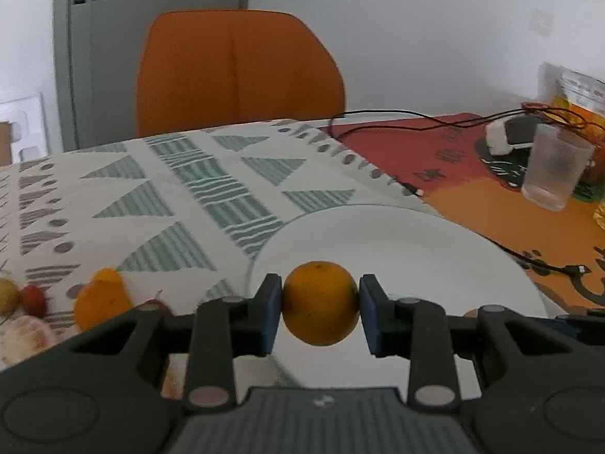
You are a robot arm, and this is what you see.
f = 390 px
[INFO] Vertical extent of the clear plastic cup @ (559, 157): 99 mm.
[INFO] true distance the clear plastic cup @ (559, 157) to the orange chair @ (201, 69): 655 mm.
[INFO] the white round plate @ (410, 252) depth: 314 mm.
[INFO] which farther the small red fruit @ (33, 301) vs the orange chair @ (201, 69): The orange chair.
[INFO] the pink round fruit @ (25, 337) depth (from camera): 176 mm.
